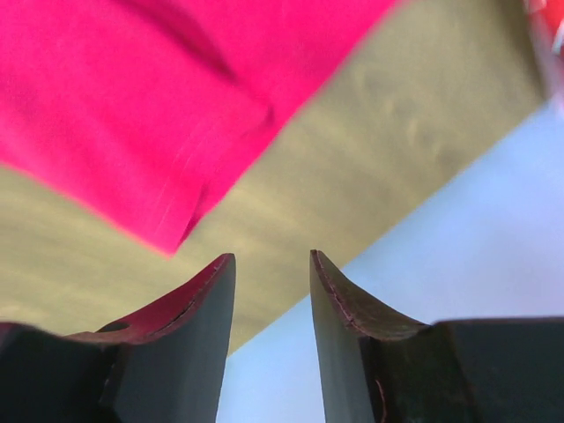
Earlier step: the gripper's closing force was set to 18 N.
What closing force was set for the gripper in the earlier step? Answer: 18 N
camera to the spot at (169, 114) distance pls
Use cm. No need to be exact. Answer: Roughly 19cm.
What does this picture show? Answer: A close, slightly blurry view past two dark gripper fingers shows a bright pinkish-red cloth on a brownish surface, with a pale bluish area at the lower right and part of a red object at the upper right edge.
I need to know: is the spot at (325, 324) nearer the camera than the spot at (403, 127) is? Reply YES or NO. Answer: YES
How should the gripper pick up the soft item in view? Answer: Pinch a fold or edge of the cloth and lift it slowly so that it doesn't slip or snag.
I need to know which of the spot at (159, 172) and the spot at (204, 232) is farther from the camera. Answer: That would be the spot at (204, 232).
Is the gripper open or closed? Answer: The gripper is open, with a gap between its two fingers.
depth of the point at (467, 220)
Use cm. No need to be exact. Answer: The camera is 26cm from the point at (467, 220).
